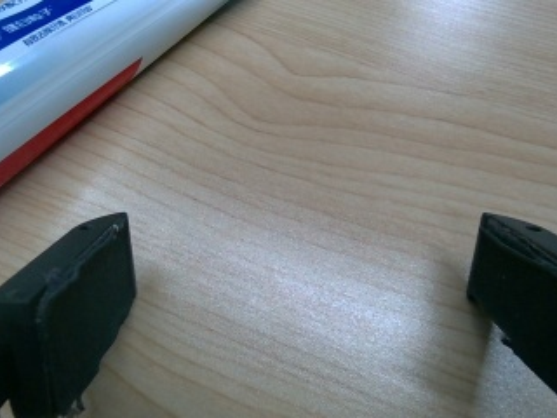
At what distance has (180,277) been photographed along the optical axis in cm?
10.2

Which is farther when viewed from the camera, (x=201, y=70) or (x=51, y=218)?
(x=201, y=70)

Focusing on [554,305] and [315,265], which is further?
[315,265]

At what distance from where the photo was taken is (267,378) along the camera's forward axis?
0.299 ft

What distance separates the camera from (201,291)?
0.100 meters

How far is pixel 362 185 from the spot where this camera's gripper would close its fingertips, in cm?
2.5

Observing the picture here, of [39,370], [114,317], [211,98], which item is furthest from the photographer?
[211,98]

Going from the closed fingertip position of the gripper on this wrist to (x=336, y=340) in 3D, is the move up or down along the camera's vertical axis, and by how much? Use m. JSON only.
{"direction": "down", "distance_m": 0.027}

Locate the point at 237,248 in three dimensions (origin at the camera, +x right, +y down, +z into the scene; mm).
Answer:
(-12, 11, 106)

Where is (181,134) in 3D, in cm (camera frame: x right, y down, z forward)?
(-3.2, -2.4, 12.4)

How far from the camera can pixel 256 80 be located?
0.135 meters

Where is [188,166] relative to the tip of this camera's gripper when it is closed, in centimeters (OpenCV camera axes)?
(-3.4, -2.0, 0.6)

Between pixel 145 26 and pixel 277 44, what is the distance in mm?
49

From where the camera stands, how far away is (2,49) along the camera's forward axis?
3.87 inches

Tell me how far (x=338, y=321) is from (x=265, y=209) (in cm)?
3.7

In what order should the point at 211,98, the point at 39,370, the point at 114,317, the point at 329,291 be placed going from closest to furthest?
the point at 39,370 < the point at 114,317 < the point at 329,291 < the point at 211,98

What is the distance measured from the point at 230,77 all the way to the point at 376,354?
0.102 meters

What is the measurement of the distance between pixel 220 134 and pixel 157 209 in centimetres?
3.2

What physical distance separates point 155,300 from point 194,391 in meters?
0.025

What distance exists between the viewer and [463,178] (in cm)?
11.8

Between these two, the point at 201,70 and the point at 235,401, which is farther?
the point at 201,70

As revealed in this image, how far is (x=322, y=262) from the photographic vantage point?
4.13 inches

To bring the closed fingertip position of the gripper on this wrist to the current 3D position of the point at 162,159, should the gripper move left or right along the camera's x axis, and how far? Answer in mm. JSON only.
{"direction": "left", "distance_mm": 42}

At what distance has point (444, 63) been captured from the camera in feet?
0.462

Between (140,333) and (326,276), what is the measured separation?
0.051 m

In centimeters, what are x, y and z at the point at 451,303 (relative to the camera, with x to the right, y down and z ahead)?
(4.5, 2.5, 10.0)

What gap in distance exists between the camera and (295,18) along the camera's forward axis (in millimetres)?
151
